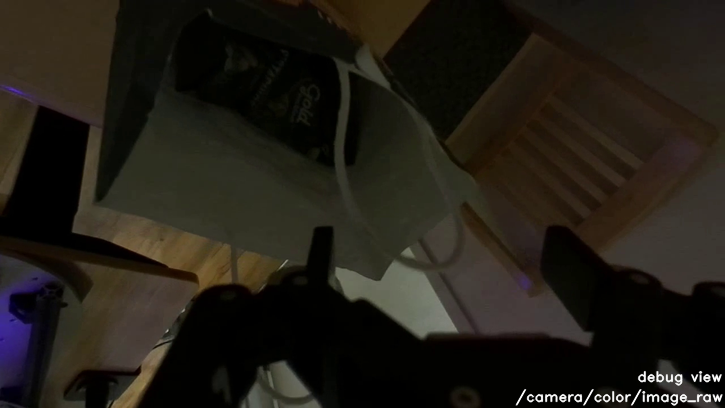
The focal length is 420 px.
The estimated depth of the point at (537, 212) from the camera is 95.7 centimeters.
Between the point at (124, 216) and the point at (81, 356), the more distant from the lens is the point at (124, 216).
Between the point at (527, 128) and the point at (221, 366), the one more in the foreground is the point at (221, 366).
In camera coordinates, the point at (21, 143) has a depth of 117.1 centimeters.
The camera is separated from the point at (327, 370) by 9.9 centimeters.
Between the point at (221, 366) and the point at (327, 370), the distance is 2.5 centimeters.
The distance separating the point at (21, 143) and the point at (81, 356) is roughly 86.5 centimeters.
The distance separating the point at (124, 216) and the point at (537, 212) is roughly 135.5 centimeters.
